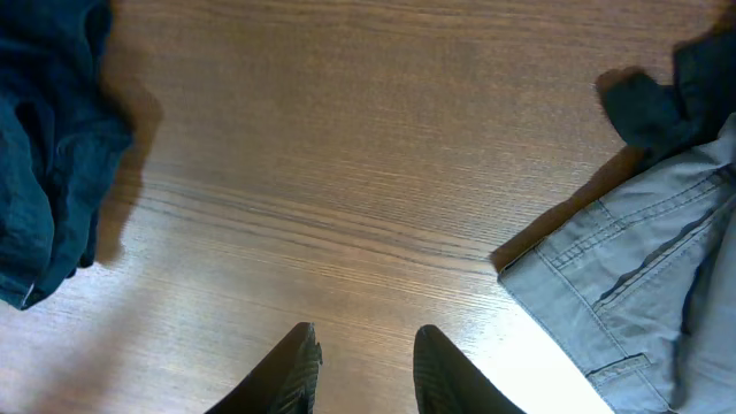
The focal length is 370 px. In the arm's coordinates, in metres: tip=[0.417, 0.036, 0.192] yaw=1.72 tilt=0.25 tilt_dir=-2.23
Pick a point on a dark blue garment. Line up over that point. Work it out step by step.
Dark blue garment: at (64, 132)
Going straight down, the gripper lands at: (412, 187)
Error right in the picture: about -0.279 m
Error up in the picture: about 0.041 m
Picture right, in the arm's axes = (cos(yaw), sin(yaw)) = (cos(1.72), sin(1.72)) = (-0.149, 0.989)
Picture up, in the arm's axes = (-sin(yaw), cos(yaw)) = (-0.989, -0.149)
Move = error right * picture right + error up * picture up = -0.279 * (-0.149, 0.989) + 0.041 * (-0.989, -0.149) = (0.001, -0.282) m
Goal = tip + move = (0.417, 0.036) + (0.001, -0.282) = (0.418, -0.246) m
Length of the move = sqrt(0.001^2 + (-0.282)^2) = 0.282 m
Already lined up (within 0.02 m)? 0.282 >= 0.02, so no
